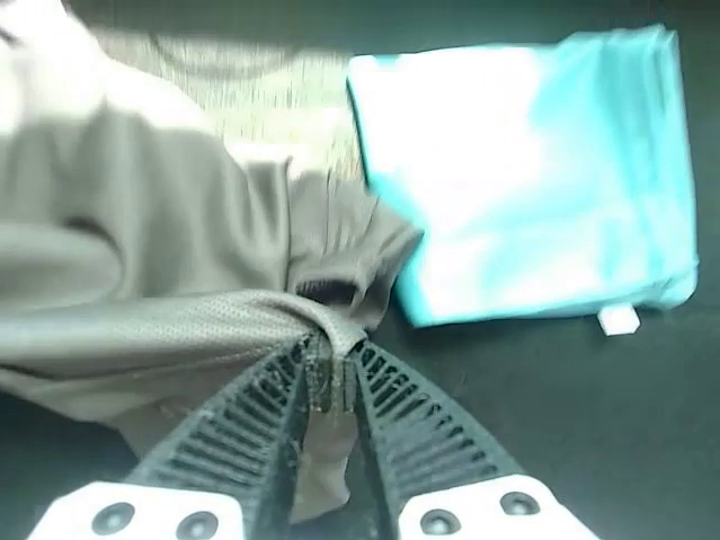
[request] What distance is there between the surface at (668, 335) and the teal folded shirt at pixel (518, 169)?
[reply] 12.2 cm
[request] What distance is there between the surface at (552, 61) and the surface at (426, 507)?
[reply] 26.8 cm
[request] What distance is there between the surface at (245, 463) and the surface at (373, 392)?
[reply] 2.9 cm
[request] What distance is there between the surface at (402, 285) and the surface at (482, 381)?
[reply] 6.8 cm
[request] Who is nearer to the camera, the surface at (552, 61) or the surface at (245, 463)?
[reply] the surface at (245, 463)
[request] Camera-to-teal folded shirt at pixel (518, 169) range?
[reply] 25.5 cm
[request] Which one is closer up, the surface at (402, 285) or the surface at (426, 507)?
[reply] the surface at (426, 507)
